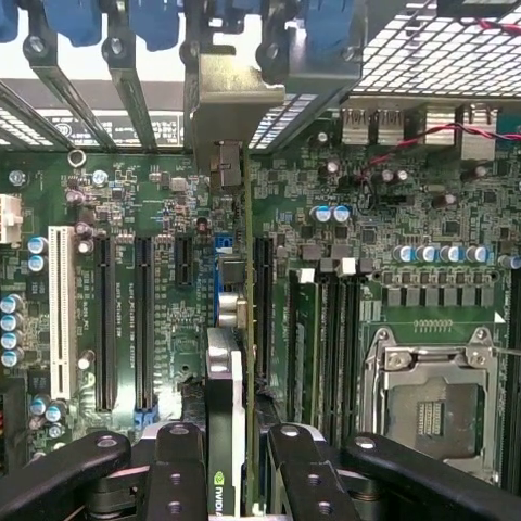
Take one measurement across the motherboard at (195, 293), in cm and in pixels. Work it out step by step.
Actual size ≈ 27.4 cm
Endpoints: (1, 283), (509, 311)
Size in the image = √((509 − 1)² + (311 − 283)²) = 509 px
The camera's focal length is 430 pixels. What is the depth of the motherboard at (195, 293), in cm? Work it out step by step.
Depth = focal length × actual size ÷ size in the image = 430 × 27.4 ÷ 509 = 23.1 cm
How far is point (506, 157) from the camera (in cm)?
22.9
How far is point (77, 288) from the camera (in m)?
0.220
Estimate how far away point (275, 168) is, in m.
0.222
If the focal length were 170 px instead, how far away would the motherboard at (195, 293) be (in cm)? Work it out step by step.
Depth = focal length × actual size ÷ size in the image = 170 × 27.4 ÷ 509 = 9.2 cm
